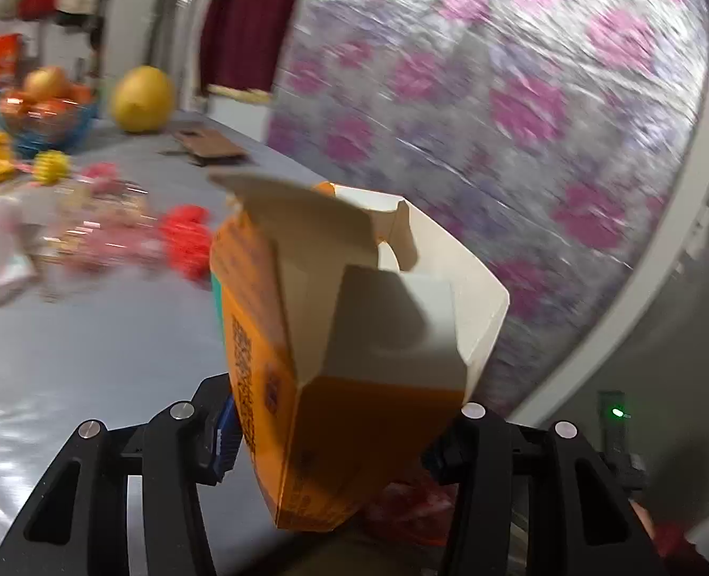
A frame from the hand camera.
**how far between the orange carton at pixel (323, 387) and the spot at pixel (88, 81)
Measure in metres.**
2.590

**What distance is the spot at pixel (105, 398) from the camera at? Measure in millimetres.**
139

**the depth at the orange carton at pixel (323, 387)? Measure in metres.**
0.045

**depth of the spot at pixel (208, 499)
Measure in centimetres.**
12.8

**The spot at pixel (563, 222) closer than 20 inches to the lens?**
Yes

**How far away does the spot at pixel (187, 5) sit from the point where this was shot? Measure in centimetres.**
93.8

